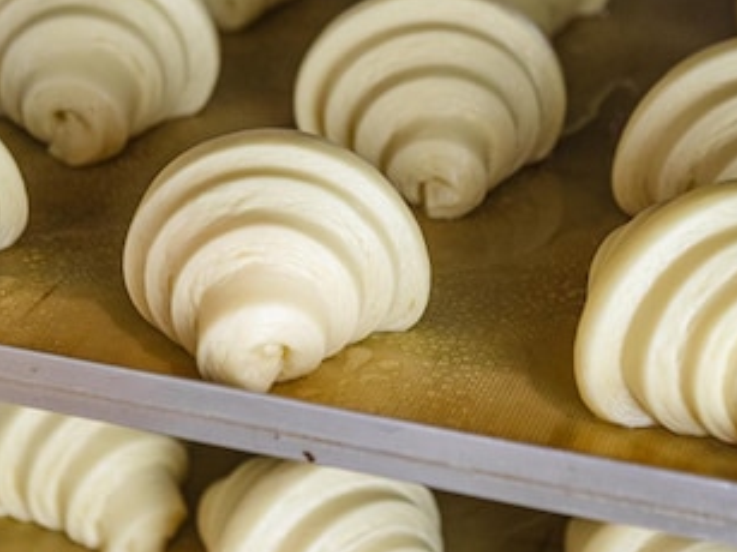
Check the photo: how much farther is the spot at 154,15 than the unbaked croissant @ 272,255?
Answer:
0.165 m
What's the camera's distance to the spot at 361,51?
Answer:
0.900 m
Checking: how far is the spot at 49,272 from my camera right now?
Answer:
0.842 m
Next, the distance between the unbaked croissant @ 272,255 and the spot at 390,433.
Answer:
0.066 m
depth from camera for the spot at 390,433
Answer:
0.750 m
